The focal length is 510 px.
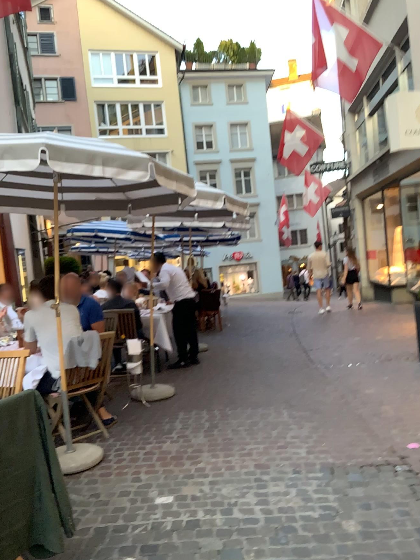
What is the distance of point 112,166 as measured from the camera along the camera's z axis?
2894 millimetres

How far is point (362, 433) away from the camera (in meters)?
3.87

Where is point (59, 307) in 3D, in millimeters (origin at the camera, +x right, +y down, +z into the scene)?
(-1181, 219, 4047)

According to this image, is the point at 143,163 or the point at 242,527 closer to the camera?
the point at 242,527

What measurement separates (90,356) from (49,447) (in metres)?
1.71

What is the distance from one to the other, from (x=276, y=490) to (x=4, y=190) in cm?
309

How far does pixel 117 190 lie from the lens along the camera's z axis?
4414 millimetres

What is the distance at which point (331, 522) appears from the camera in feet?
8.62

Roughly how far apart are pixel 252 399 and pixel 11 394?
8.63ft

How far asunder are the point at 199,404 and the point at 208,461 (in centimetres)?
126

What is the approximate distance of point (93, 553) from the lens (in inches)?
97.6

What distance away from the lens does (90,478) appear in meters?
3.41

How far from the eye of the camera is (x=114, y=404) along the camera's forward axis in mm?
4931

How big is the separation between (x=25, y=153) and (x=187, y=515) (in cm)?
212

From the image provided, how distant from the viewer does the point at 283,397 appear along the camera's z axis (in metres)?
4.82

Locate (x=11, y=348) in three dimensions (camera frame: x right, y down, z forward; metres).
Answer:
(-1.36, 0.47, 3.54)

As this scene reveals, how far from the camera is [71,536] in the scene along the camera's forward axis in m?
2.58

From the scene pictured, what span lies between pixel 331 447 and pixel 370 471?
0.43 metres

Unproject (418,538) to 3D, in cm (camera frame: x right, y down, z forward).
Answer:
(99, 123, 245)
